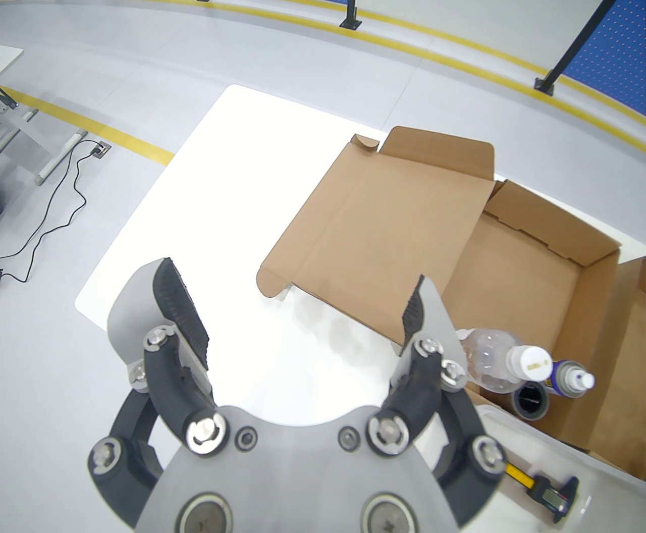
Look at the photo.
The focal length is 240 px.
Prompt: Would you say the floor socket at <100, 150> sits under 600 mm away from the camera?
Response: Nope

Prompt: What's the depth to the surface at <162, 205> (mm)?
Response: Roughly 486 mm

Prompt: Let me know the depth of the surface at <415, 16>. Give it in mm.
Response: Roughly 1767 mm

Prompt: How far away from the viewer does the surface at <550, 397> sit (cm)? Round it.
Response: Roughly 32 cm

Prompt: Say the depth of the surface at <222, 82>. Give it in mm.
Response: Roughly 1649 mm

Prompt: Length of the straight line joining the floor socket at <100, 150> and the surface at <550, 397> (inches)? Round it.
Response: Roughly 92 in

